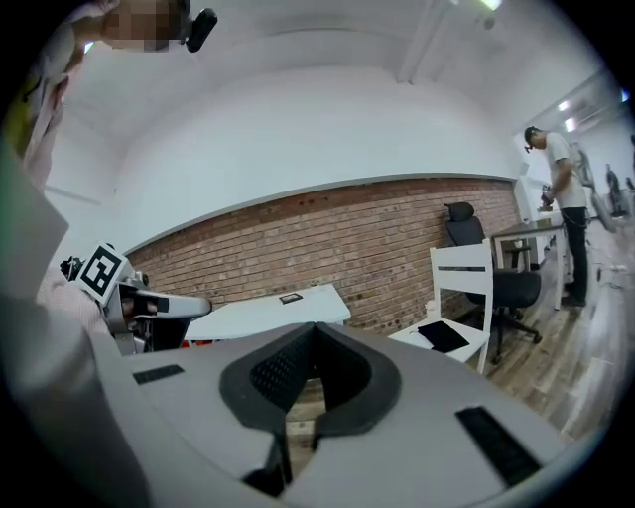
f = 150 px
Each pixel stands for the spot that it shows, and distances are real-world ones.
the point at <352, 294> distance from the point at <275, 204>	86.9 centimeters.
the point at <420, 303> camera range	103.0 centimeters.
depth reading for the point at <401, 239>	106.3 centimeters.
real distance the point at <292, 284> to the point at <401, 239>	88.5 centimeters.
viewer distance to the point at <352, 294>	103.3 centimeters.
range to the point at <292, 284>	103.4 centimeters.
